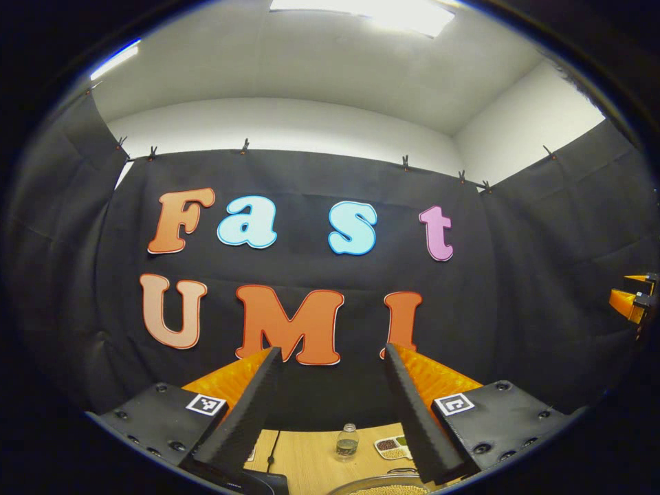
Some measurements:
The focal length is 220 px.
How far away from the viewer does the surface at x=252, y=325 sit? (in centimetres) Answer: 64.6 cm
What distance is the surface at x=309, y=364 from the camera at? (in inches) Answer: 25.4 in
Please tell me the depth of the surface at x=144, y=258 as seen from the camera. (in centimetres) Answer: 62.0 cm
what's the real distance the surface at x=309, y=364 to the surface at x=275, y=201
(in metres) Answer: 0.667 m
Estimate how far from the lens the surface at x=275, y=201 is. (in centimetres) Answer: 77.4 cm
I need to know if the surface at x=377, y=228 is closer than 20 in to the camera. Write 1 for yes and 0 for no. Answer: 0
